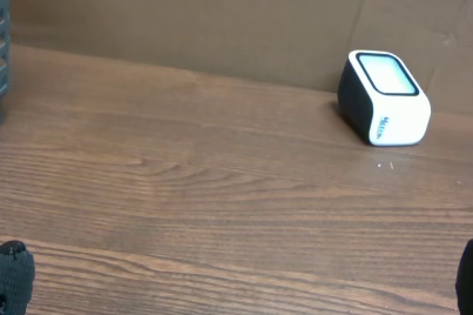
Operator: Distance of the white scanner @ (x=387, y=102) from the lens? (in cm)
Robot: about 47.6 centimeters
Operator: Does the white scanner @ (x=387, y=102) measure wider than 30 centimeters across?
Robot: no
